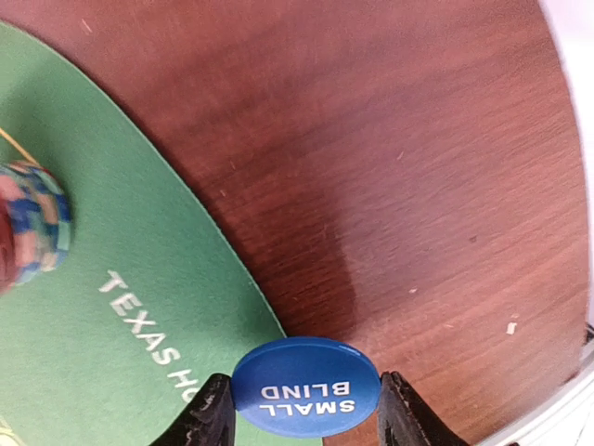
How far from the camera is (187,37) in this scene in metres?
0.083

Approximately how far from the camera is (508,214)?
0.111 m

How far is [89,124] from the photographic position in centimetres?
8.4

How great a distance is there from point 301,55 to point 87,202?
85mm

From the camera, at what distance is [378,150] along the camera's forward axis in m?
0.099

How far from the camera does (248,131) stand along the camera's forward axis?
0.093 metres

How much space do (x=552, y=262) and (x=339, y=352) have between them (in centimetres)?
12.1

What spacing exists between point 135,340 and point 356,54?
5.12 inches

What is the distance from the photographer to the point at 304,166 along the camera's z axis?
9.8 cm

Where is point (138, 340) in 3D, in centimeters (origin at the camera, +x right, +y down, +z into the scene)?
(-6.3, 4.7, 10.5)

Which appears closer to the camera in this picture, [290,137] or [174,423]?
[174,423]

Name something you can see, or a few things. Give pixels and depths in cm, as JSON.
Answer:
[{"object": "blue disc marked SMALL BLIND", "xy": [306, 385], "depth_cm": 8.7}]

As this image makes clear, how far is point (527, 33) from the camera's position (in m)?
0.091

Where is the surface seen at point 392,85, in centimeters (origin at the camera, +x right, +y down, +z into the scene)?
(3.0, -4.4, 9.3)

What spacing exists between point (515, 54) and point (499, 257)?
0.085m

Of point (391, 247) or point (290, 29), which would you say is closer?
point (290, 29)

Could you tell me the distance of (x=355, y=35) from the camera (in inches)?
3.46

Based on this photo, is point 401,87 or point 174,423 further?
point 401,87
